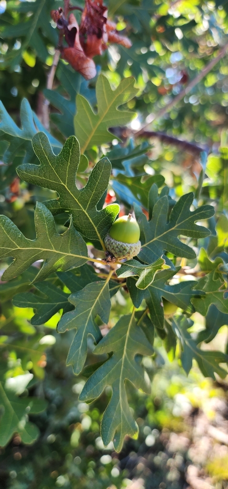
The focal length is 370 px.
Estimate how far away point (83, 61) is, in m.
0.24
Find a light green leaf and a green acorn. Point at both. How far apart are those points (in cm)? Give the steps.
Light green leaf: at (117, 378), depth: about 20.4 cm
Green acorn: at (123, 238), depth: about 18.9 cm
Difference in the image plane: about 7.8 cm
Depth difference = 20.4 - 18.9 = 1.5 cm
Straight-line distance = sqrt(difference in the image plane^2 + depth difference^2) = sqrt(7.8^2 + 1.5^2) = 7.9 cm
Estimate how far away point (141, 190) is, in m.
0.28
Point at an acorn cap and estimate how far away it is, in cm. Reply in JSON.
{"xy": [122, 248], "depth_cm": 19.1}
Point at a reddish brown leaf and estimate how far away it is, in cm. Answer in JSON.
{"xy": [77, 51], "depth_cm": 24.0}
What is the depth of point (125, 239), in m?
0.19
